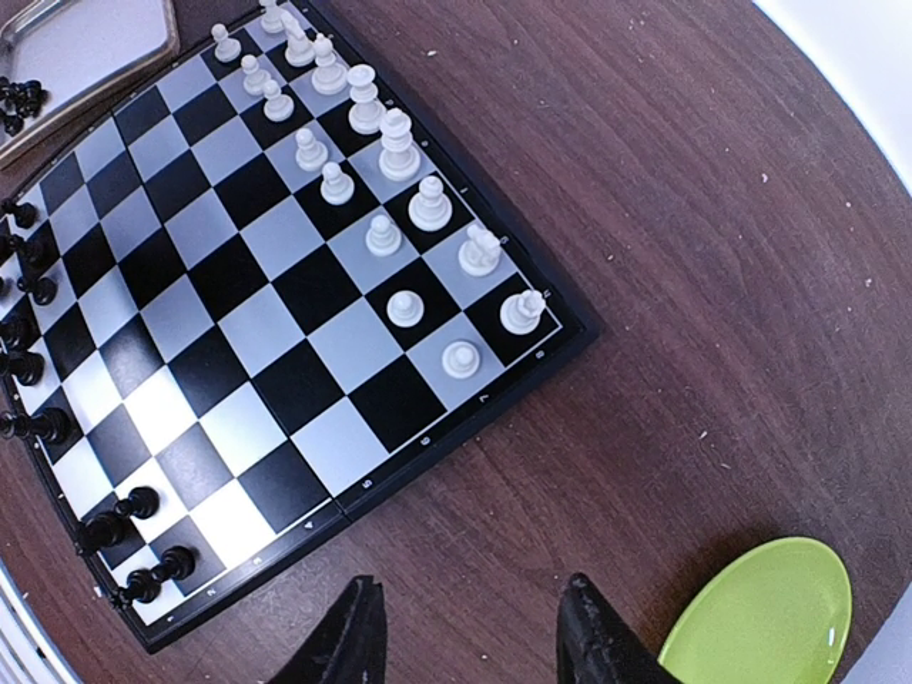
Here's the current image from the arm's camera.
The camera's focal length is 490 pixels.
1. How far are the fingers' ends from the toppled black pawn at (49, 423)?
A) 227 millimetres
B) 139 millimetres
A
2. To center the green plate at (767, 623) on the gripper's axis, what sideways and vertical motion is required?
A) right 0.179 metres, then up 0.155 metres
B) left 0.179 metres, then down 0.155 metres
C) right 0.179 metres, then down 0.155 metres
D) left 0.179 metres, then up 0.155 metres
C
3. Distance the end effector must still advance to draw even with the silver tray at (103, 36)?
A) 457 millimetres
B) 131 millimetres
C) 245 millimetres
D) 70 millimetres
C
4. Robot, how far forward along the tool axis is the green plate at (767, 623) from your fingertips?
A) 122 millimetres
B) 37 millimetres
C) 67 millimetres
C
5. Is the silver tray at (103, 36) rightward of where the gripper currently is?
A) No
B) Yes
A
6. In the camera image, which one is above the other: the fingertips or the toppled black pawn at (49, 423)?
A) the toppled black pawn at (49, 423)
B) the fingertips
A
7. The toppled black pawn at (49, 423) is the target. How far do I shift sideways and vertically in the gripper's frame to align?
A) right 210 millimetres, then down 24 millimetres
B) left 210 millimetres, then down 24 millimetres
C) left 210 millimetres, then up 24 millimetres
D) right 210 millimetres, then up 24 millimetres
B
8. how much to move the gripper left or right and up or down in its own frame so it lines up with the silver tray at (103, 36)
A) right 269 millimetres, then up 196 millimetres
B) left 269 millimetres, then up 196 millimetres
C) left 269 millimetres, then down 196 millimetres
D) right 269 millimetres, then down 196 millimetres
B
